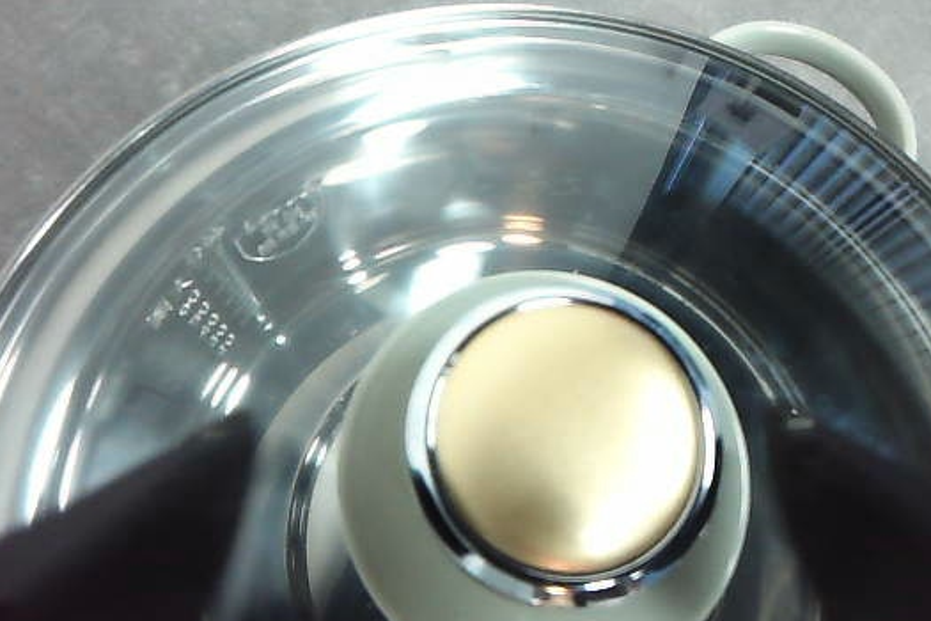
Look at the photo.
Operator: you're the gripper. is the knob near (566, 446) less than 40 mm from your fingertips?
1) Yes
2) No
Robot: 1
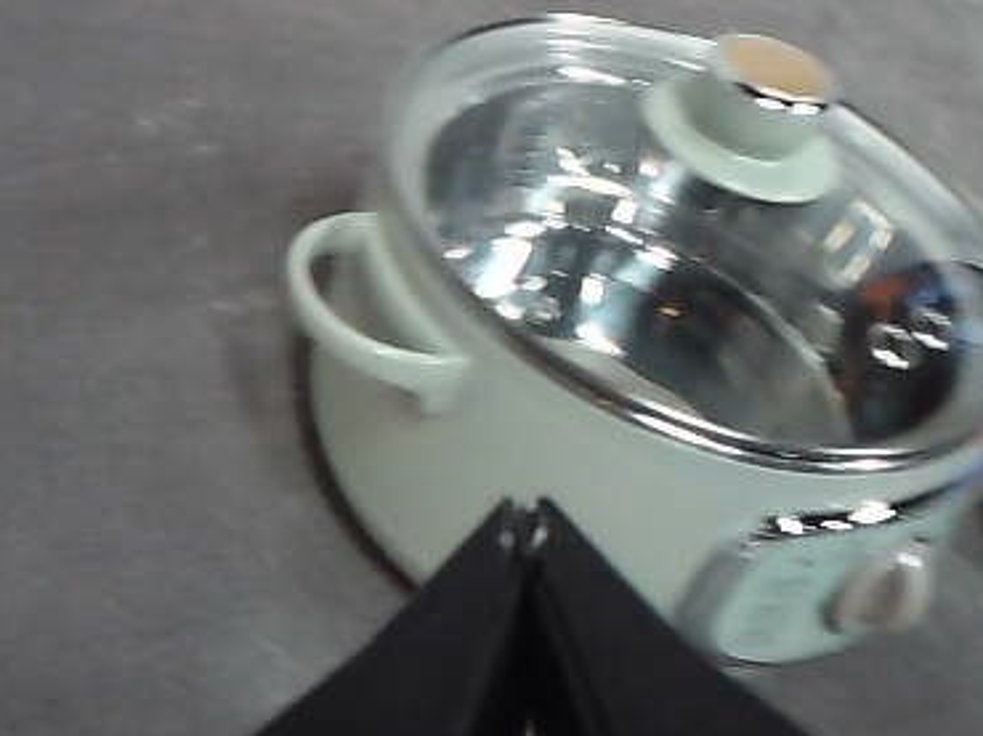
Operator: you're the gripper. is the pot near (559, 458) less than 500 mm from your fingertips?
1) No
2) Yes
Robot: 2
